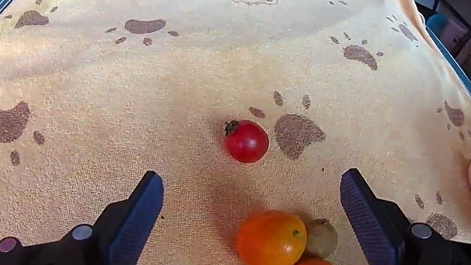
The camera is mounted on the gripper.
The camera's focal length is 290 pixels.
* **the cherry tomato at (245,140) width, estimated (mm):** 30
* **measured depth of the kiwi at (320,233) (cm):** 15.1
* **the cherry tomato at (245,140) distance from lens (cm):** 18.5
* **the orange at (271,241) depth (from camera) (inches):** 5.1
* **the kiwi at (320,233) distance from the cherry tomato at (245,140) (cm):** 7.6
